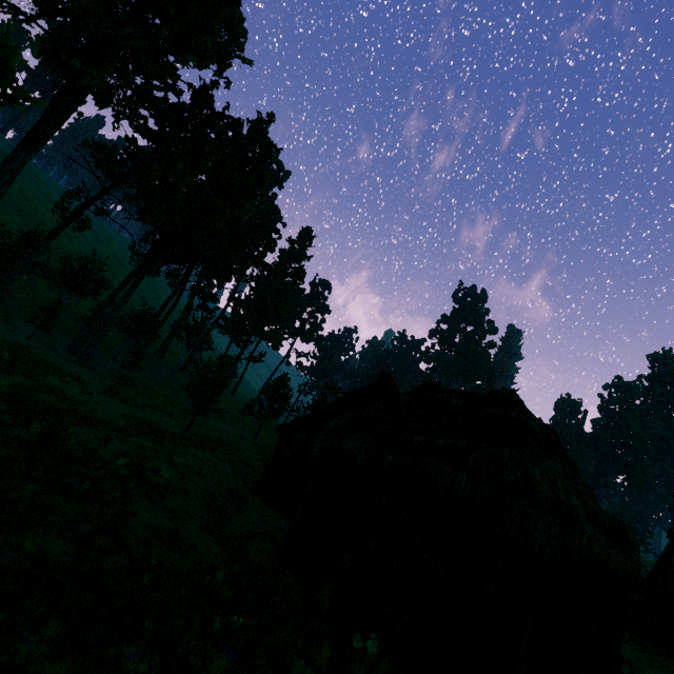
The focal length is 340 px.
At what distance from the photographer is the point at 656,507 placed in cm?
7806

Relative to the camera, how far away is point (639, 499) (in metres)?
77.4

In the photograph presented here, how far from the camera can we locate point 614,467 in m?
71.0

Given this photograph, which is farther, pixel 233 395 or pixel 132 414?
pixel 233 395

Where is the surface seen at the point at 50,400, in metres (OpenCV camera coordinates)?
(-10.62, 2.36, 12.47)

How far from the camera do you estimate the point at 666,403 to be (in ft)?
256

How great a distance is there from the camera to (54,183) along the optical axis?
79812mm

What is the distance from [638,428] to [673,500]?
1583cm

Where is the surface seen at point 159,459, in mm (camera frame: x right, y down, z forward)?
(-5805, 4013, 11023)

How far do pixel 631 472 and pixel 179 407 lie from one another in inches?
3417

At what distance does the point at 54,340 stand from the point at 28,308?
34.3 feet

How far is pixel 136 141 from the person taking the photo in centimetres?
2500

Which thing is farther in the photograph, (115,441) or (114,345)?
(114,345)

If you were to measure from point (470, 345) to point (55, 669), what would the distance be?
80.9m

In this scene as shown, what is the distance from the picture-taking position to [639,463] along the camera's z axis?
227ft

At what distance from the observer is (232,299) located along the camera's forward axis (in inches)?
2037

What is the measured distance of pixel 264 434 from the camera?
48.0 meters

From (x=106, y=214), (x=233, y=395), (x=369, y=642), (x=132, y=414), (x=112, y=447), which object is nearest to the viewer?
(x=369, y=642)

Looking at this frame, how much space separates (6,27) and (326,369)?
76025mm

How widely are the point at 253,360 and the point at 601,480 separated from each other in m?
84.7

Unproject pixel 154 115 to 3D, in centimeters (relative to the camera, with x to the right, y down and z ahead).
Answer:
(-1272, -1544, 2347)

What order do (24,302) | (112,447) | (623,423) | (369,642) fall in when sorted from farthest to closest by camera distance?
(623,423) > (24,302) > (112,447) > (369,642)
